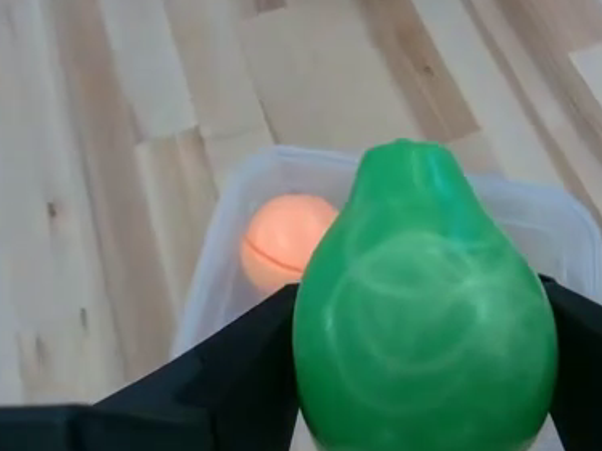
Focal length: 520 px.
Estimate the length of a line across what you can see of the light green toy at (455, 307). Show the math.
Real span ≈ 3.9 cm
Endpoints: (295, 339), (543, 290)
Apparent span = √((543 - 295)² + (339 - 290)²) = 253 px
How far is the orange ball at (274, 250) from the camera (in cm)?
24.5
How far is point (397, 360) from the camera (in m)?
0.07
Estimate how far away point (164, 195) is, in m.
0.33
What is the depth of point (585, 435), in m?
0.08
